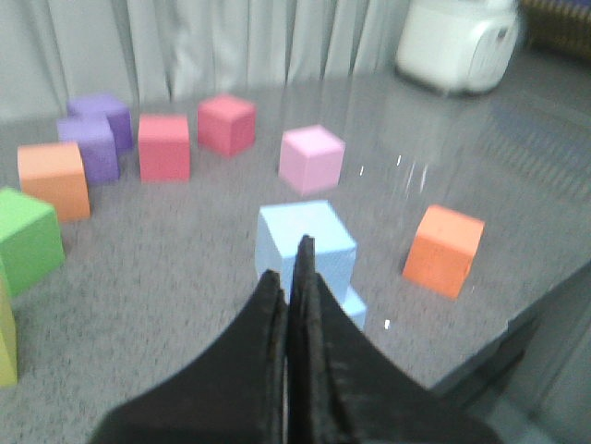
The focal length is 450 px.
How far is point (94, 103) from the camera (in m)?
0.613
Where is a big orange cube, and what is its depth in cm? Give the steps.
Pixel: (446, 242)
Edges: (430, 288), (457, 212)
Size in the image = √((457 − 430)² + (288 − 212)²) = 81 px
True size ≈ 8.6 cm
Distance from the camera = focal length × true size / size in the image = 450 × 8.6 / 81 = 47.8 cm
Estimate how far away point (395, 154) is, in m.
0.734
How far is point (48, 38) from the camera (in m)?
0.652
